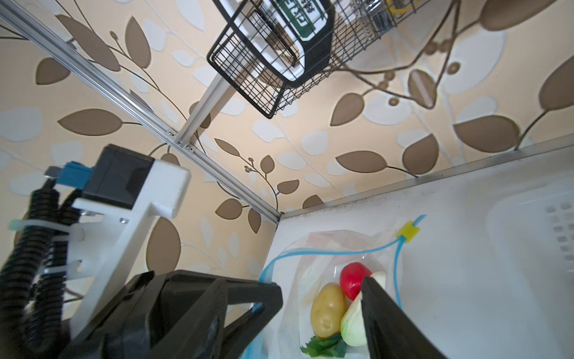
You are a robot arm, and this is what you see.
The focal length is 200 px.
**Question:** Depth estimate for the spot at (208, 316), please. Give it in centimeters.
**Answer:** 7.5cm.

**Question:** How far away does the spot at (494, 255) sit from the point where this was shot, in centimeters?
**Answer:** Maybe 28.2cm.

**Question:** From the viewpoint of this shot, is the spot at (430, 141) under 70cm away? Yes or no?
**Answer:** yes

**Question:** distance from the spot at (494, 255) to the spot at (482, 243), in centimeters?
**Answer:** Straight line: 2.0cm.

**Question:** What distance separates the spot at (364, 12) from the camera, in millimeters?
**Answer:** Roughly 158mm.

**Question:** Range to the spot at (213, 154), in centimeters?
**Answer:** About 65.2cm from the camera.

